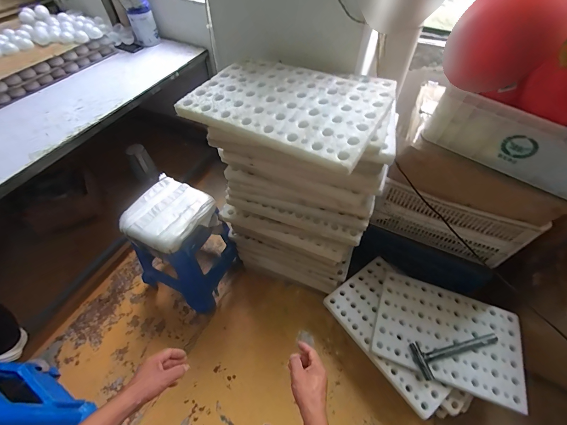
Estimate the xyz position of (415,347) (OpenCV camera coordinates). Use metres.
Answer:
(0.503, 0.517, 1.083)

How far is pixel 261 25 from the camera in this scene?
1.128 meters

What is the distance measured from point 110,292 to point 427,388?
1.530 metres

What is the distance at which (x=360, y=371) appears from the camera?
4.057 feet

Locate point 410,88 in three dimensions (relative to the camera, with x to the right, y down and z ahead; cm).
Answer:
(52.9, -51.5, 117.9)

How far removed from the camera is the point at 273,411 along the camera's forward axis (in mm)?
1161

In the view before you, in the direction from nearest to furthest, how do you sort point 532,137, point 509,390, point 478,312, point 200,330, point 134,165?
1. point 532,137
2. point 509,390
3. point 478,312
4. point 200,330
5. point 134,165

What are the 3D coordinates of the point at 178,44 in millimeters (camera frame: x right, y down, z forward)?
(-589, -944, 1589)

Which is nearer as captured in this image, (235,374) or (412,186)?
(412,186)

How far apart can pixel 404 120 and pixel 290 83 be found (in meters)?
0.617

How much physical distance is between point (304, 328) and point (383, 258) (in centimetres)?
51.4

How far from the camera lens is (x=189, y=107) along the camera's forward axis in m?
0.806

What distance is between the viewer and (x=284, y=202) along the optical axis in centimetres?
106.2

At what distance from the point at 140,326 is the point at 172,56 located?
1.416 metres

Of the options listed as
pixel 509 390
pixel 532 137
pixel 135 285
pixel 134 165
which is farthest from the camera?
pixel 134 165

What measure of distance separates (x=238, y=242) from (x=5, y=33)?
1501mm

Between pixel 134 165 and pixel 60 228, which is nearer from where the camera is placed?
pixel 60 228

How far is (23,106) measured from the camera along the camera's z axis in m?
1.276

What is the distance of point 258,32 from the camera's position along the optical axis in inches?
45.21

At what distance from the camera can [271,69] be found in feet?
3.057

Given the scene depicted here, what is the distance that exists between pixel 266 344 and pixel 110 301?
84.3 cm

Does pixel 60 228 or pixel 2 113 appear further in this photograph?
pixel 60 228

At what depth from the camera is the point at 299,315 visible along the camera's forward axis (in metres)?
1.426
